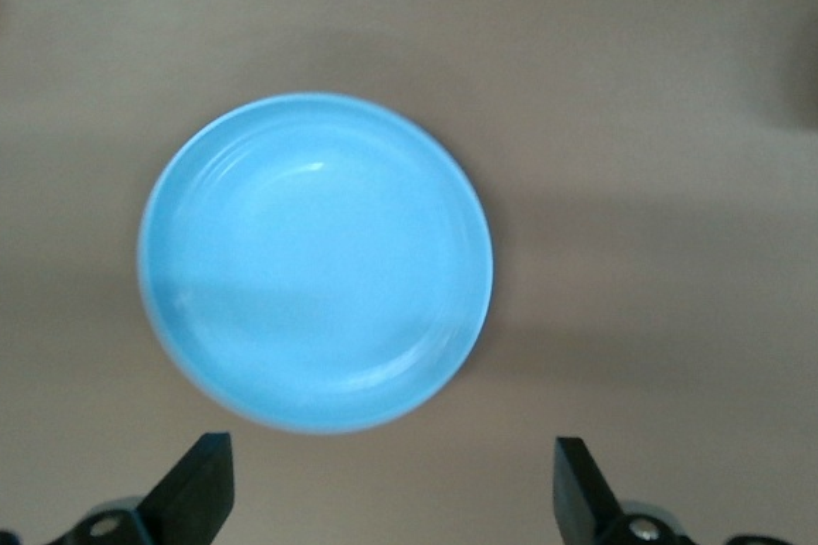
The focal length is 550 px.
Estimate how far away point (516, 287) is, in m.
0.341
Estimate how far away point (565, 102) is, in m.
0.315
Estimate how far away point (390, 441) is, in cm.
36.4
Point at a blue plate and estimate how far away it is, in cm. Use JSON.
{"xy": [315, 266], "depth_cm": 33.0}
